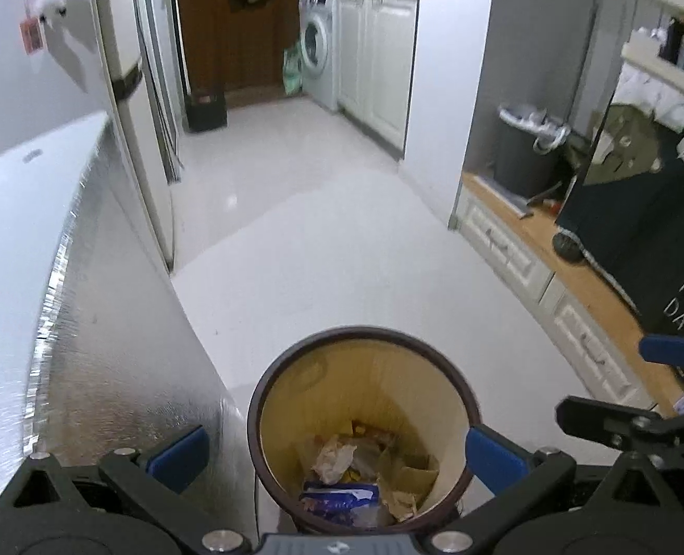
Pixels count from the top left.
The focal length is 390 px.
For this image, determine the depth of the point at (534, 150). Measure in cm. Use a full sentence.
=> Relative to the camera, the point at (534, 150) sits at a depth of 106.8 centimeters.
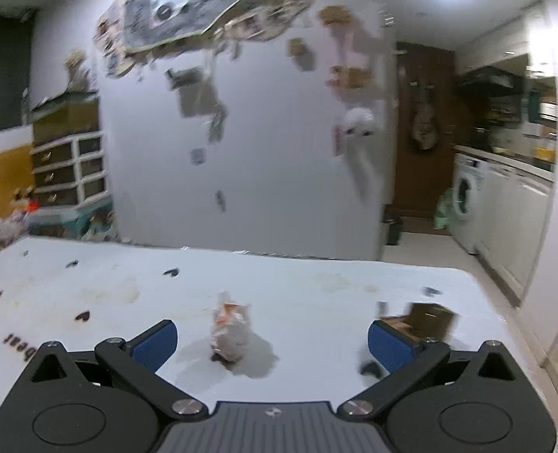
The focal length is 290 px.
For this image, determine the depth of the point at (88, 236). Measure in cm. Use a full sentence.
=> Relative to the camera, the point at (88, 236) sits at a depth of 101.9 centimeters.
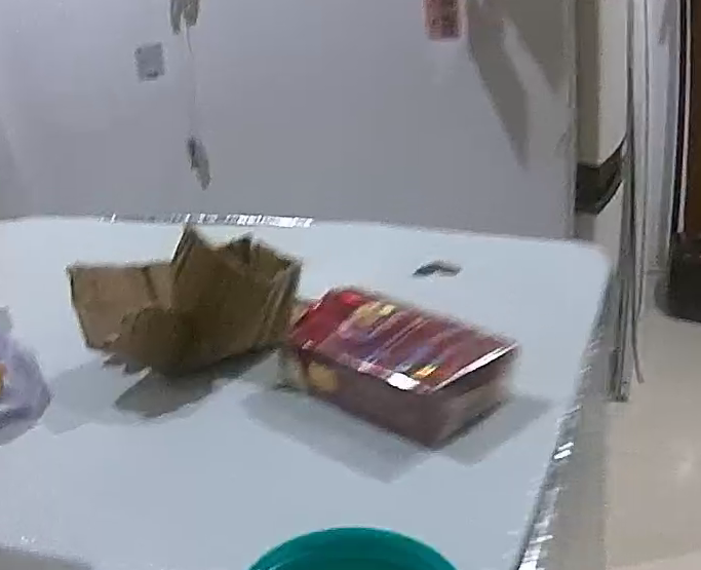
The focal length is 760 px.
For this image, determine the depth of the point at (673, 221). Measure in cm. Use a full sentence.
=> Relative to the camera, the point at (673, 221) sits at a depth of 265.2 centimeters.
